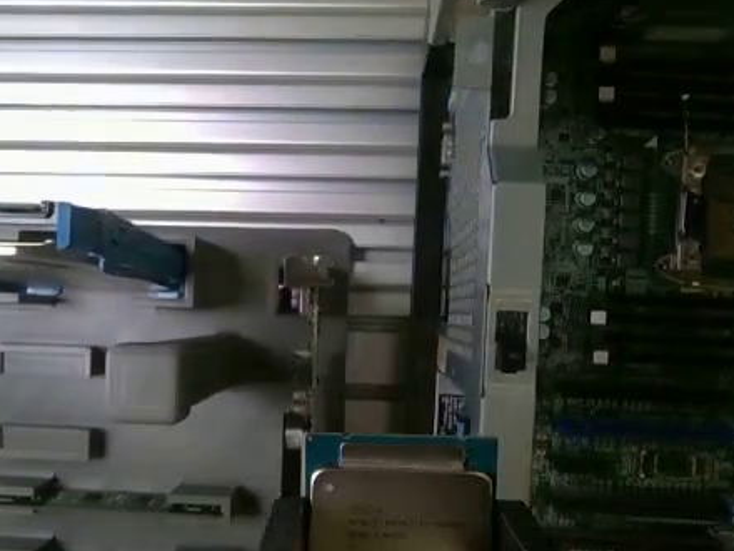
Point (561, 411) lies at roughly 356 mm from the camera.
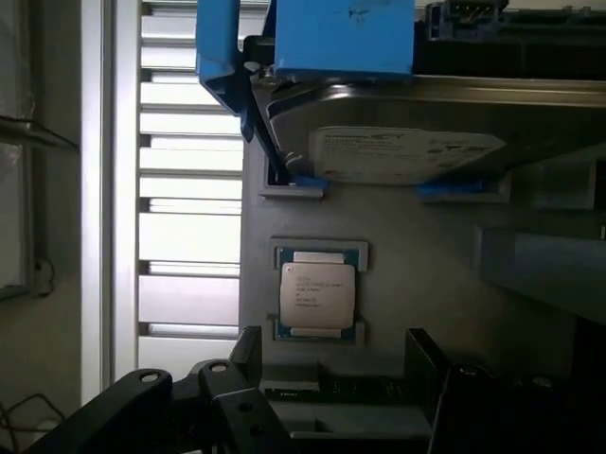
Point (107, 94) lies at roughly 232 mm from the camera.
